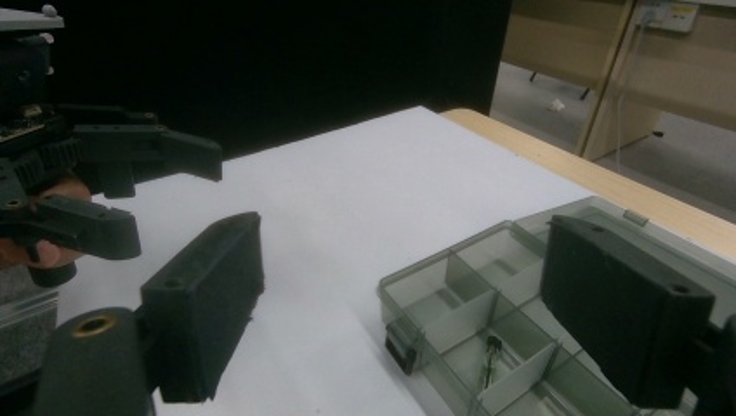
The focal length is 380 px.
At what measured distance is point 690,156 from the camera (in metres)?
1.689

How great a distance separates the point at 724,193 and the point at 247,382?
1941 millimetres

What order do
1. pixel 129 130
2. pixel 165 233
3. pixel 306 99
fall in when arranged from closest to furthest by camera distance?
pixel 129 130, pixel 165 233, pixel 306 99

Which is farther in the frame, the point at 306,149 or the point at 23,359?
the point at 23,359

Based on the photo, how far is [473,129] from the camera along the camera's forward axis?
1.906 ft

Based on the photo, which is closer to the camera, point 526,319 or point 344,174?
point 526,319

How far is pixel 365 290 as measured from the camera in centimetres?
30.6

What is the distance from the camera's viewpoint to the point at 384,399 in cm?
23.5

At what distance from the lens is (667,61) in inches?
50.56

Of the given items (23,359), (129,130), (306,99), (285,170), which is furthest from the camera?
(23,359)

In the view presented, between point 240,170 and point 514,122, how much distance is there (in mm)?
1849

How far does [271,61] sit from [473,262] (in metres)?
0.622

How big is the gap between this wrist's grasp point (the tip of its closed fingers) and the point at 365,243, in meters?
0.240

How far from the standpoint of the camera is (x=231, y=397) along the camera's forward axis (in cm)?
23.9

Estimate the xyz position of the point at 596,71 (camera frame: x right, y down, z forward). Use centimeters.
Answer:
(91.0, -54.1, 148.9)

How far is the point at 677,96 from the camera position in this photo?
4.258 ft

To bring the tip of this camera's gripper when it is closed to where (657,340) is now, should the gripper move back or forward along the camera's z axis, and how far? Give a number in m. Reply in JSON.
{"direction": "back", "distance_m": 0.057}

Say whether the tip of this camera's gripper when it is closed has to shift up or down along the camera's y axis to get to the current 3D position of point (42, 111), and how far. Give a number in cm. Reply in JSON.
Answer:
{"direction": "up", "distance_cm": 6.1}

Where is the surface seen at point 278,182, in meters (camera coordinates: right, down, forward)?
(-0.102, -0.029, 0.436)

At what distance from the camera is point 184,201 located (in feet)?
1.344

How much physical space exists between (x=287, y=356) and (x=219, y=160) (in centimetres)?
14.0

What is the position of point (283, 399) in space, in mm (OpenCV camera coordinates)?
(-52, 121, 236)

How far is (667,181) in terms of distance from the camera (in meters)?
1.549

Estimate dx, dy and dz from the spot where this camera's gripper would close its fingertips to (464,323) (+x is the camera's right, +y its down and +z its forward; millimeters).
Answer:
(55, 70, 138)

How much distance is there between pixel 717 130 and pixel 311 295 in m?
2.429

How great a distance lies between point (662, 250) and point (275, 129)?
28.18 inches

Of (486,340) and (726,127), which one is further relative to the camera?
(726,127)
